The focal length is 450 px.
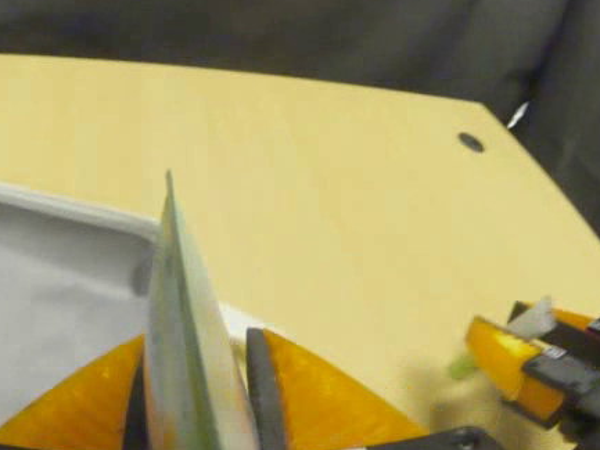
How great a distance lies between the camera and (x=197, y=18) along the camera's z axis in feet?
2.46

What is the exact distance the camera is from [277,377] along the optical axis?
0.350 ft

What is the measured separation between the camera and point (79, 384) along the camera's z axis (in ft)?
0.31

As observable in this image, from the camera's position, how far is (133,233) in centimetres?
33.2

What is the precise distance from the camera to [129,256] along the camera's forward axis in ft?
1.12

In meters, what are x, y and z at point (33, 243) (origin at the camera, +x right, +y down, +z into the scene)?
(-0.224, 0.026, 0.332)

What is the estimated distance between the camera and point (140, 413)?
0.281 ft

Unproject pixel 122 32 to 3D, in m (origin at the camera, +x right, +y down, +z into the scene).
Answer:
(-0.338, -0.421, 0.733)

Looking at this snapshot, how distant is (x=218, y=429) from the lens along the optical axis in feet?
0.25

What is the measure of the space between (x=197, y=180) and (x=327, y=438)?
46.2 centimetres

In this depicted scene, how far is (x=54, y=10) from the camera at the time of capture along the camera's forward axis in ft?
2.14

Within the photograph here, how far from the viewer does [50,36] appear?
693mm

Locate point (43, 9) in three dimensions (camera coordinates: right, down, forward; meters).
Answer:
(-0.478, -0.456, 0.640)
